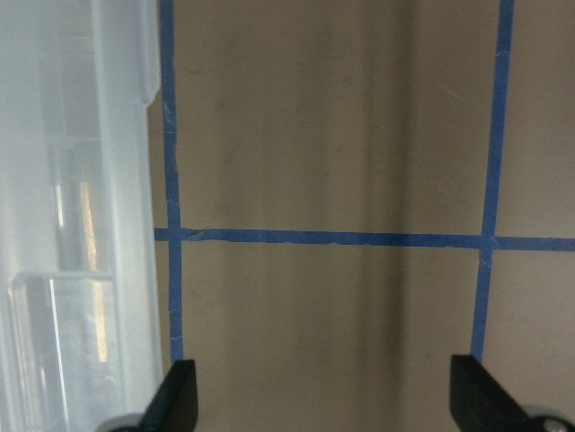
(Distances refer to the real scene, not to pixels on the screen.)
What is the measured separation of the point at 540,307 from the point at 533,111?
14.7 cm

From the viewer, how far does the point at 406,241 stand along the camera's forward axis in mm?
312

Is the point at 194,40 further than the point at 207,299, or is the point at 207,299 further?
the point at 207,299

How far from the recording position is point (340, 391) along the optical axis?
13.17 inches

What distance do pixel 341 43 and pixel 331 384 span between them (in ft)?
0.847

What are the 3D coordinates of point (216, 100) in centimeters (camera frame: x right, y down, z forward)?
(-5.2, -8.4, 29.8)

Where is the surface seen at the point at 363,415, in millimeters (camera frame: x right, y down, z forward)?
(61, 160, 338)

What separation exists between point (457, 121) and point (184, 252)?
0.728ft

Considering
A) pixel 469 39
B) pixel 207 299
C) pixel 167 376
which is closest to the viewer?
pixel 167 376

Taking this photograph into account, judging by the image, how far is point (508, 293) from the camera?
316 mm

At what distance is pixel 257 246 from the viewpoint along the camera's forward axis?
31.6cm

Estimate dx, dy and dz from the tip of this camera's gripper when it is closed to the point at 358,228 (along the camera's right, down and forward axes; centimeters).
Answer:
(4.0, -5.0, 15.1)

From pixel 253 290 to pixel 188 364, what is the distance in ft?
0.599

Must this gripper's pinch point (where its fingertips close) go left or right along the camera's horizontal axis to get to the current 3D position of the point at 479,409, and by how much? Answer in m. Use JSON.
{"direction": "right", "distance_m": 0.044}

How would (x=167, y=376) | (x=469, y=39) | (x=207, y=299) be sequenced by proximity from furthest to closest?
1. (x=207, y=299)
2. (x=469, y=39)
3. (x=167, y=376)

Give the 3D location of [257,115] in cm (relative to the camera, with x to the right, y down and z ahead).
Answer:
(-2.2, -7.3, 29.9)

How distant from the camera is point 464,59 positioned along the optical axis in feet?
0.949

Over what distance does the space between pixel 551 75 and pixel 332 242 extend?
0.192 m

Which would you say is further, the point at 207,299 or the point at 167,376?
the point at 207,299

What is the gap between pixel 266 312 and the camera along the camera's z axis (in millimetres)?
325

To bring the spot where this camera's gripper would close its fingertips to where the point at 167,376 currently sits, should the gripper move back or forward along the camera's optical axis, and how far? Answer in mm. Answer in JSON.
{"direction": "back", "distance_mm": 27}

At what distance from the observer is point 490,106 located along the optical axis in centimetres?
29.4

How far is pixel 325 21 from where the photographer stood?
0.287 metres

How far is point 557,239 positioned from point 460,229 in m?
0.073

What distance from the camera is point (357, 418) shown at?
338mm

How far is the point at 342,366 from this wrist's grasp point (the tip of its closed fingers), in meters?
0.183
